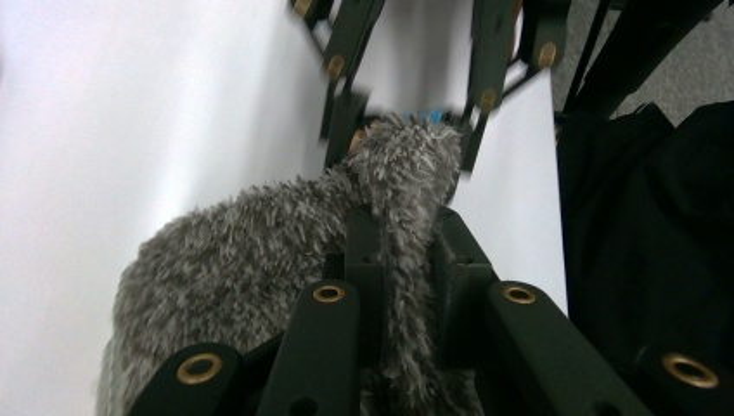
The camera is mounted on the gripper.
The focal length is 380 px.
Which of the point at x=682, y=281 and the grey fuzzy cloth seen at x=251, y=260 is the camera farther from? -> the point at x=682, y=281
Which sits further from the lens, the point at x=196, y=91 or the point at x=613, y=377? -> the point at x=196, y=91
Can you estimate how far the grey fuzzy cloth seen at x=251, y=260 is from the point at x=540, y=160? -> 6.7 inches
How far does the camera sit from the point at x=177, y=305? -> 3.5 inches
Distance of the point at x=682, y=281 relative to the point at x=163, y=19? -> 13.8 inches
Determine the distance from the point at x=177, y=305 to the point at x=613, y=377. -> 3.5 inches
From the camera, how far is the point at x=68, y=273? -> 7.0 inches
